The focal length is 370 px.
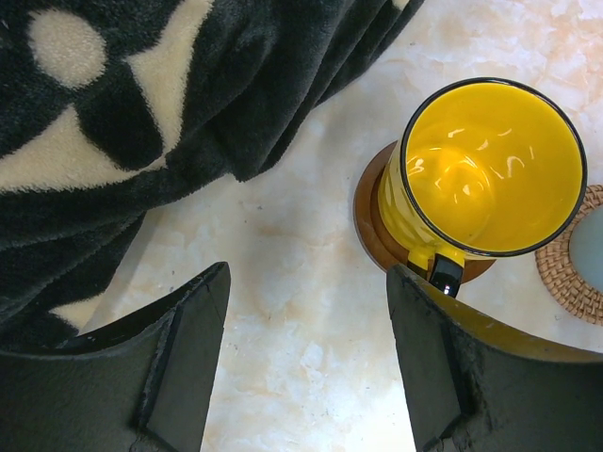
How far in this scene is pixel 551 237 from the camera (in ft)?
0.55

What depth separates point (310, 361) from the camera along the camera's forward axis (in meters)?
0.25

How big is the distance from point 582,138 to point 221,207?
10.76 inches

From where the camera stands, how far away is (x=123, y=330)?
8.3 cm

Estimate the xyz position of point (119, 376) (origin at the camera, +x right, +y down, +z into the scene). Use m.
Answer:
(-0.033, 0.026, 0.064)

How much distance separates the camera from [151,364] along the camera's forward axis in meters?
0.08

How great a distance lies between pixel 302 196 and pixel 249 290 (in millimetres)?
77

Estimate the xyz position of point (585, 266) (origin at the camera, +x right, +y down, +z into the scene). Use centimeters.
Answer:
(18.6, 2.7, 24.2)

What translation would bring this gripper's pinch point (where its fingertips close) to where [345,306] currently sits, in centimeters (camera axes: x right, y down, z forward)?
(2.6, 3.7, 10.7)

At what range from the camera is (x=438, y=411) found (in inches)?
3.60

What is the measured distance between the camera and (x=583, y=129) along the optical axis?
273 millimetres

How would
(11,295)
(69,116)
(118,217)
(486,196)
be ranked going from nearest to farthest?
(69,116) → (11,295) → (118,217) → (486,196)

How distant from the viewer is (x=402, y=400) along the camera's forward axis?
0.811 feet

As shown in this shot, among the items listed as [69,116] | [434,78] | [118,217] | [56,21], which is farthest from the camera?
[434,78]

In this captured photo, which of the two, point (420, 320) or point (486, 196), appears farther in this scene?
point (486, 196)

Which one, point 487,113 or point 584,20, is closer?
point 487,113

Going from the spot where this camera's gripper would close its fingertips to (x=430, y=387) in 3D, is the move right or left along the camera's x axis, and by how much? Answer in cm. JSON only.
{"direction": "right", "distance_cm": 3.2}

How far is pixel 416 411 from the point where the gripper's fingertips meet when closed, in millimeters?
63

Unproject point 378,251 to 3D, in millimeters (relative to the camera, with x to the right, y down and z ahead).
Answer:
(49, 17, 253)

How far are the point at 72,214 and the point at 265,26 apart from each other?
0.11 m

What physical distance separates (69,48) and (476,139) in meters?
0.22

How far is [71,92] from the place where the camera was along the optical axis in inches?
4.17

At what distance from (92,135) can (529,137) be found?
20.5cm

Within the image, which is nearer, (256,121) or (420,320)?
(420,320)

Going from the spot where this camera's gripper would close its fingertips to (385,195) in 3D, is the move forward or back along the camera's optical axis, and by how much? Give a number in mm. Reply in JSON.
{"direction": "forward", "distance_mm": 69}

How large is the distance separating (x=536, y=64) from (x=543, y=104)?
0.14 meters

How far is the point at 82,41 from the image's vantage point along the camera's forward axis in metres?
0.10
